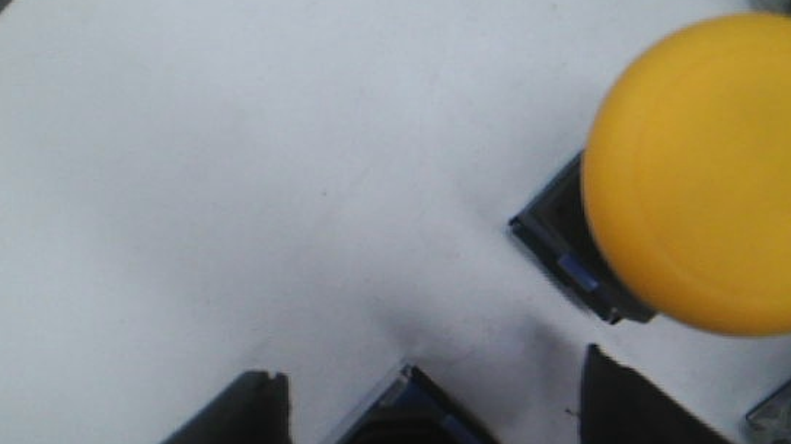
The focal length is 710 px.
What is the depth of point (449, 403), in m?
0.15
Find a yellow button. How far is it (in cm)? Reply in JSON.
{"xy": [740, 156], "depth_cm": 8.2}
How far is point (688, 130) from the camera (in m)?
0.08
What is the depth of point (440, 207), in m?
0.16
